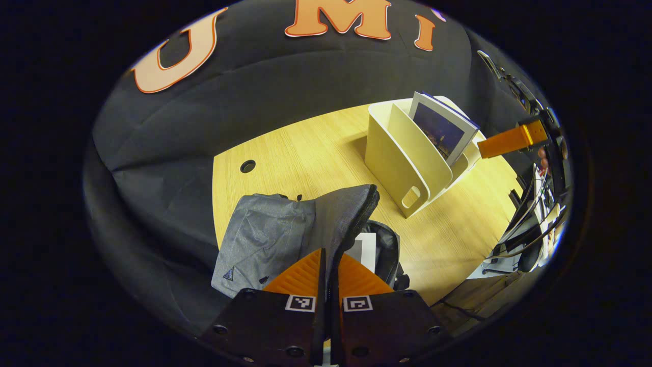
Query: Give a pixel on the schoolbag, and its distance along the optical axis in centimeters. If something is missing from the image, reply none.
Result: (285, 234), 32.5cm
Query: how far is it the surface at (372, 93) to the surface at (296, 93)
Result: Roughly 32.8cm.
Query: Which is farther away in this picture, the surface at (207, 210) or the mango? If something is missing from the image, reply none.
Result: none
Query: Depth estimate for the surface at (273, 77), please.
Result: Roughly 36.6cm.
